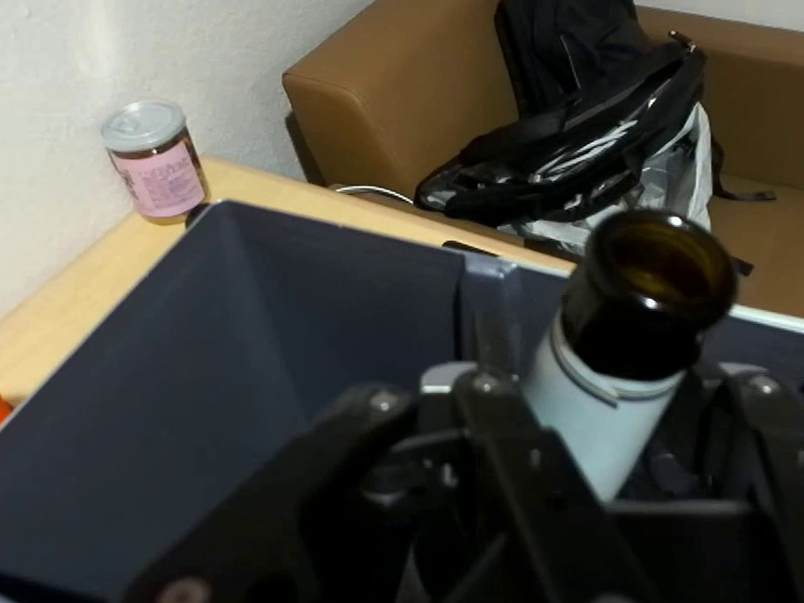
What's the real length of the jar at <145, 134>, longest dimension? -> roughly 135 millimeters
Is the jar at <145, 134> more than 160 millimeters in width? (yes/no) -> no
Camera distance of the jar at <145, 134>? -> roughly 722 millimeters
